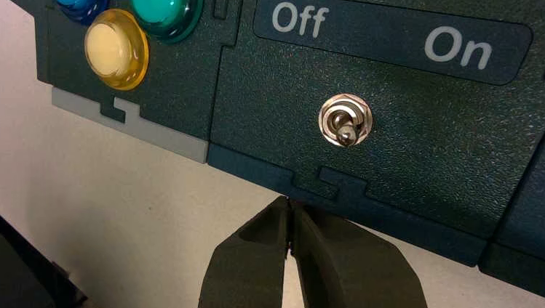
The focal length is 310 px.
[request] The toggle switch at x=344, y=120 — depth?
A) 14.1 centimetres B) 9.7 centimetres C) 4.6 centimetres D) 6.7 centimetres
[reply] B)
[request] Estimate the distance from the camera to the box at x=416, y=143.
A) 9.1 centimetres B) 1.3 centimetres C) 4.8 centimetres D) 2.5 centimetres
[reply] A)
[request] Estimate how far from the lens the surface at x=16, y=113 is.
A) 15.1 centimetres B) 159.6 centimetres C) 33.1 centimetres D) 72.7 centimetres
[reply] C)
